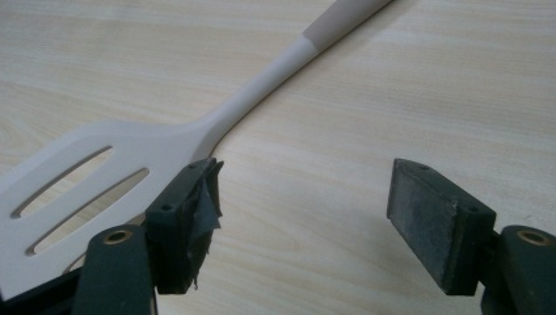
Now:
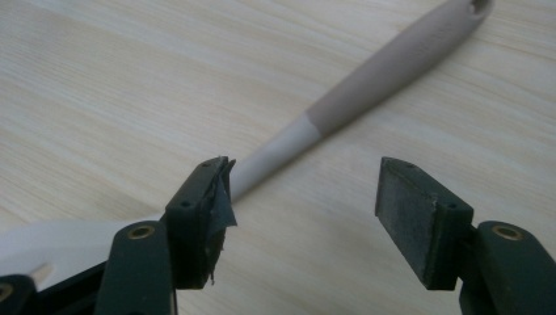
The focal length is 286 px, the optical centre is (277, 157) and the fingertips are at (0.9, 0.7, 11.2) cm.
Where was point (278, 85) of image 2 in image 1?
[281, 28]
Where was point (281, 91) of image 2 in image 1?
[283, 30]
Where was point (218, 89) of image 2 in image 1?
[233, 42]
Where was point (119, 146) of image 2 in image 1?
[159, 93]
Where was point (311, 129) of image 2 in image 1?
[309, 47]
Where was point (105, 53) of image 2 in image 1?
[148, 37]
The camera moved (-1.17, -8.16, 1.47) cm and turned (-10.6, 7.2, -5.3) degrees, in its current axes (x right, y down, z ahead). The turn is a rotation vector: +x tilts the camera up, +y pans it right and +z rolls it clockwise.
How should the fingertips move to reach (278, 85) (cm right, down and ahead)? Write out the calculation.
Match in image 1: (281, 28)
Lens distortion: small
With the camera's turn undone = (281, 28) rotated by (10.6, -7.2, 5.3) degrees = (259, -44)
Disparity in y = -44 − 85 = -129 px
Pixels from centre = -44 − 157 = -201 px
Depth = (focal length × move down − pixels from centre × move ahead) ÷ disparity = (286 × (-8.16) − (-201) × 1.47) ÷ (-129) = (-2333.76 − (-295.47)) ÷ (-129) = -2038.29 ÷ (-129) = 15.8 cm
Right of the camera = (x − centre x) × depth ÷ focal length = (278 − 277) × 15.8 ÷ 286 = 0.1 cm
Down from the camera = (y − centre y) × depth ÷ focal length = (85 − 157) × 15.8 ÷ 286 = -4.0 cm
From the fingertips = (right, down, depth) − fingertips = (0.1, -4.0, 15.8) − (0.9, 0.7, 11.2) = (-0.8, -4.7, 4.6) cm
Would the fingertips close on that exact spot? no
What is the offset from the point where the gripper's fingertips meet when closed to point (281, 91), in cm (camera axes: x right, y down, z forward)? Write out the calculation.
Match in image 1: (283, 30)
Lens distortion: small
With the camera's turn undone = (283, 30) rotated by (10.6, -7.2, 5.3) degrees = (261, -41)
Disparity in y = -41 − 91 = -132 px
Pixels from centre = -41 − 157 = -198 px
Depth = (focal length × move down − pixels from centre × move ahead) ÷ disparity = (286 × (-8.16) − (-198) × 1.47) ÷ (-132) = (-2333.76 − (-291.06)) ÷ (-132) = -2042.7 ÷ (-132) = 15.5 cm
Right of the camera = (x − centre x) × depth ÷ focal length = (281 − 277) × 15.5 ÷ 286 = 0.2 cm
Down from the camera = (y − centre y) × depth ÷ focal length = (91 − 157) × 15.5 ÷ 286 = -3.6 cm
From the fingertips = (right, down, depth) − fingertips = (0.2, -3.6, 15.5) − (0.9, 0.7, 11.2) = (-0.7, -4.3, 4.3) cm
Would the fingertips close on that exact spot? no
